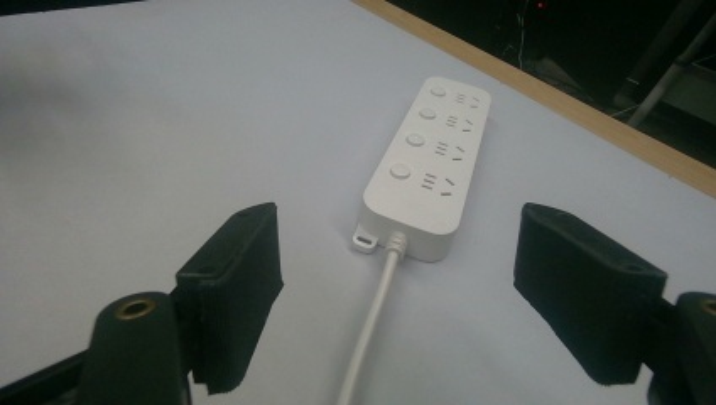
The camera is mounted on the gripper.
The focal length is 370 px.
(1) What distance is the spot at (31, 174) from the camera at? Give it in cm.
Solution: 26.5 centimeters
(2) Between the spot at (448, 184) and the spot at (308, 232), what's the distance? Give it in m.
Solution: 0.105 meters
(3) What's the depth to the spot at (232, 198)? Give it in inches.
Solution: 10.8 inches
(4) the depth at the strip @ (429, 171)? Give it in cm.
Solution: 27.0 centimeters
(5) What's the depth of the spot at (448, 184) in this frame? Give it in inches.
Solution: 10.3 inches
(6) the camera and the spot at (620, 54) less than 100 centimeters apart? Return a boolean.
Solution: False
